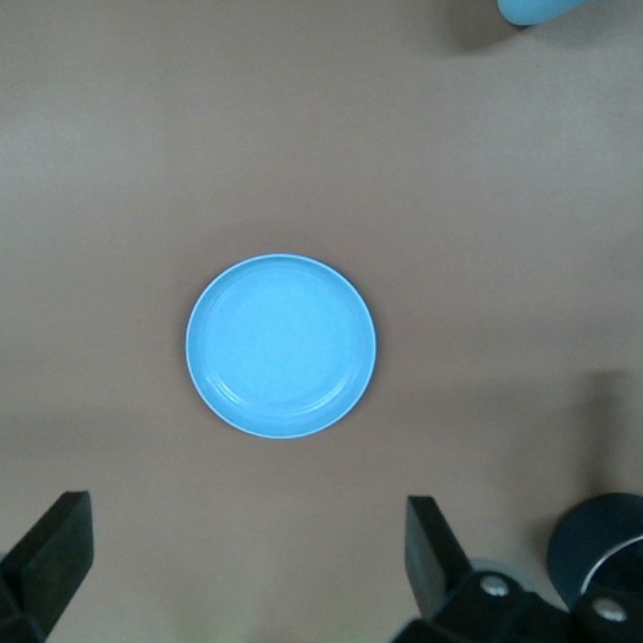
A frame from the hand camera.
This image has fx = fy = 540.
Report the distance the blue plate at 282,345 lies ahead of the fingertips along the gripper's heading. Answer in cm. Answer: About 41.3 cm along the axis.
